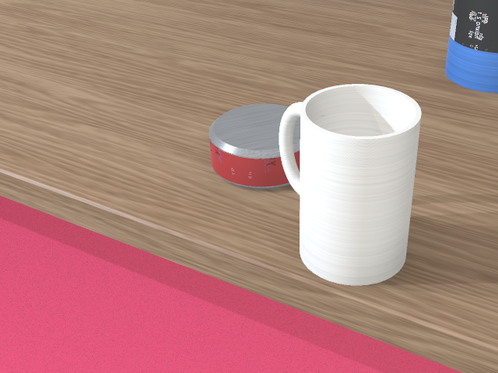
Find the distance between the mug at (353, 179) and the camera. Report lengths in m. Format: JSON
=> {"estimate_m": 0.42}
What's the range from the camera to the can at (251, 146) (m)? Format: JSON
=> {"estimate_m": 0.55}
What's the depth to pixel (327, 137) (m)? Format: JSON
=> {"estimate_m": 0.41}
